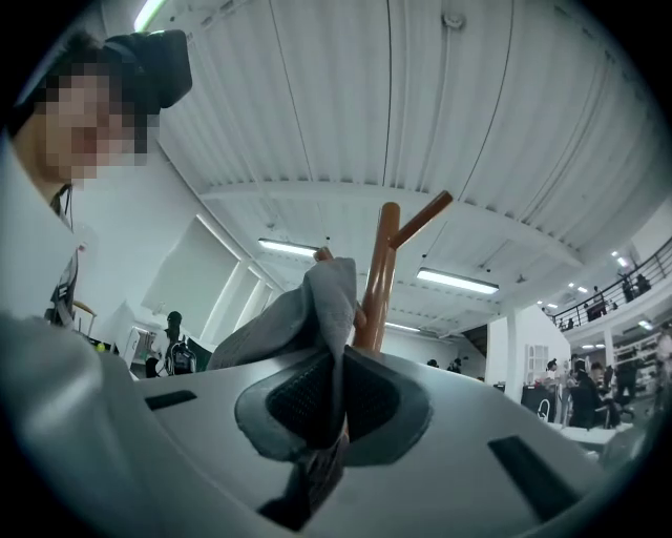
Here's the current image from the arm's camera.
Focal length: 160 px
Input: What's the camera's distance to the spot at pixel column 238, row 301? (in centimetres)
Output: 373 cm
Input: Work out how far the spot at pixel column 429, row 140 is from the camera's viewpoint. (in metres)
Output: 0.89 m
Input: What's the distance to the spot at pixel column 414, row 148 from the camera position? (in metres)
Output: 0.99 m
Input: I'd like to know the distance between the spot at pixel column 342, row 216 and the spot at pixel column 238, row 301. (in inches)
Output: 140 in
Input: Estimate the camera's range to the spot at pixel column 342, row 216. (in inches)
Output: 75 in
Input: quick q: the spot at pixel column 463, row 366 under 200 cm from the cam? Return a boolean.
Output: false
